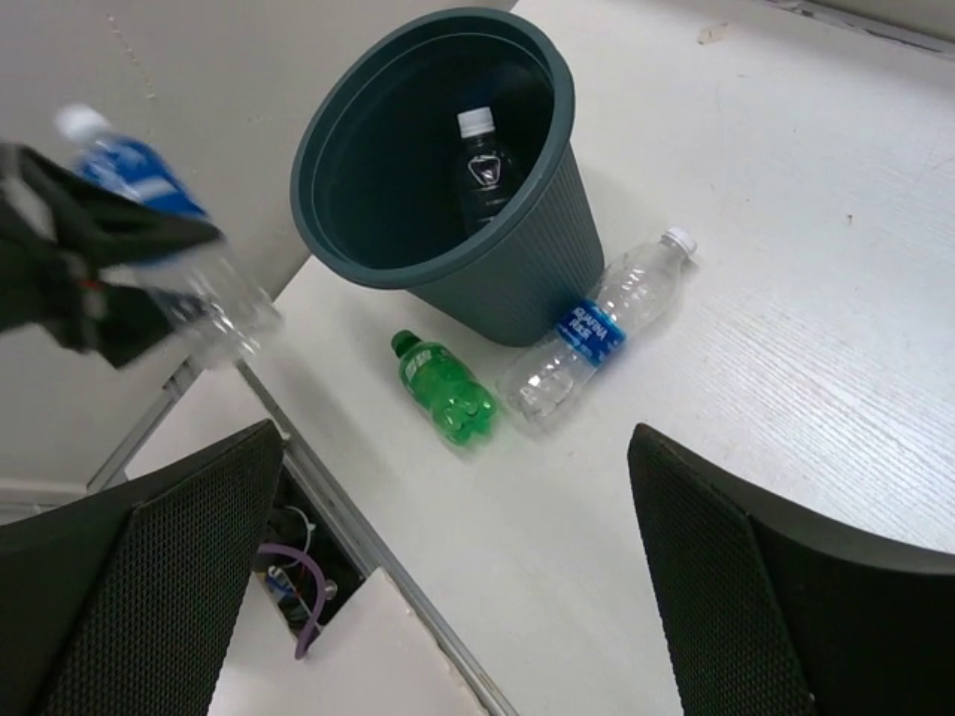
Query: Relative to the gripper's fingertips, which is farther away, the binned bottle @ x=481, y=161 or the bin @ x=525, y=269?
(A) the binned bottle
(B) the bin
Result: A
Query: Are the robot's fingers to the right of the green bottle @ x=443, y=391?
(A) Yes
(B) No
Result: A
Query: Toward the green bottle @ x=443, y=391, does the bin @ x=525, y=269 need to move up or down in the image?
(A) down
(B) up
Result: A
